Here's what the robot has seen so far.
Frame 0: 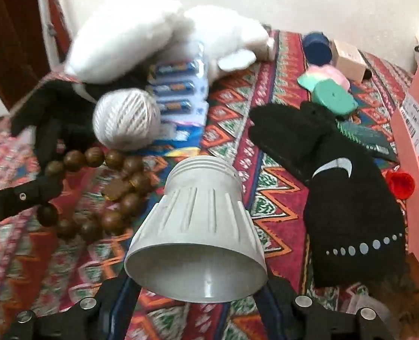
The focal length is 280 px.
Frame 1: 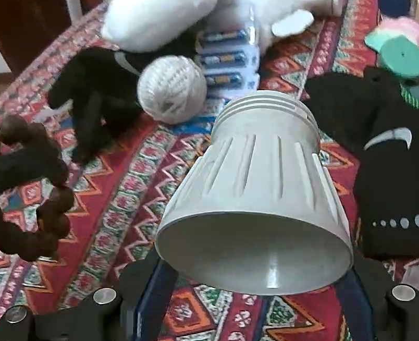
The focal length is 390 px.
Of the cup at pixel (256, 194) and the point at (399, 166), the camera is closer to the cup at pixel (256, 194).
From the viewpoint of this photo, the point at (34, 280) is 268 millimetres away.
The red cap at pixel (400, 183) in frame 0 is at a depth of 186 millimetres.
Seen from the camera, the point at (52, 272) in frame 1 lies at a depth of 269 millimetres.
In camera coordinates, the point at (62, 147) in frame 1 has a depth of 362 millimetres.
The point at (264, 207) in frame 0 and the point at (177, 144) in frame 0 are 99 millimetres apart.
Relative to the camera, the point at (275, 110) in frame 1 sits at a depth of 99 millimetres.
